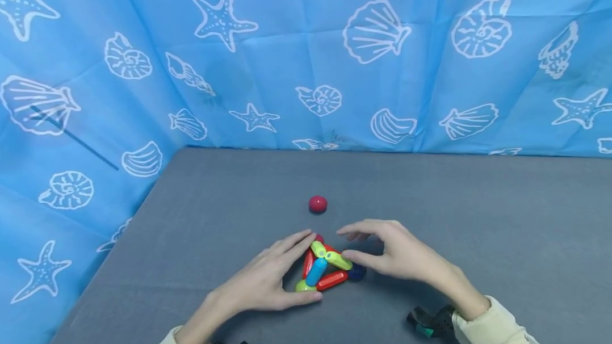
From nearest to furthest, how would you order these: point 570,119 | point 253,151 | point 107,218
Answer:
point 570,119 < point 107,218 < point 253,151

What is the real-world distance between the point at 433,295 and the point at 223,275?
0.338m

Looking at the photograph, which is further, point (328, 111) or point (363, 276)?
point (328, 111)

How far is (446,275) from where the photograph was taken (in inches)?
12.12

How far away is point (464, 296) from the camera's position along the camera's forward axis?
0.293 m

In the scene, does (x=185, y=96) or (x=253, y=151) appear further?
(x=253, y=151)

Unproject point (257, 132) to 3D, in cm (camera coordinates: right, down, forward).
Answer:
(-11.1, -10.1, 63.0)

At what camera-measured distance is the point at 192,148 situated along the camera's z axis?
0.725 m

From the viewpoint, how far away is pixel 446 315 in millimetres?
316

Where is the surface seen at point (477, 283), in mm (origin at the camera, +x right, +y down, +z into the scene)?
(257, 186, 389)

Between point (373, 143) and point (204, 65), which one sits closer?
point (204, 65)

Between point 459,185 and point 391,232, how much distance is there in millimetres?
249

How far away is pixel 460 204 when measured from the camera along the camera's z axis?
0.480 metres

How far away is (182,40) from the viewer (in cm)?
47.1

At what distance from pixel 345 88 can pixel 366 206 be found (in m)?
0.251

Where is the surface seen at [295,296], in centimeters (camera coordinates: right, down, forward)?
(-1.4, 19.3, 37.6)

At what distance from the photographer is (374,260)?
35.6 cm

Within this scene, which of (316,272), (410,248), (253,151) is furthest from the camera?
(253,151)

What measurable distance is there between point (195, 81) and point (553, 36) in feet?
1.884

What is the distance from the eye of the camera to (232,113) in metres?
0.588

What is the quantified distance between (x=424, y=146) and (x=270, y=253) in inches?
15.63

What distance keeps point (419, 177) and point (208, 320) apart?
0.446 metres

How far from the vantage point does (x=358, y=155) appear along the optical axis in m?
0.616
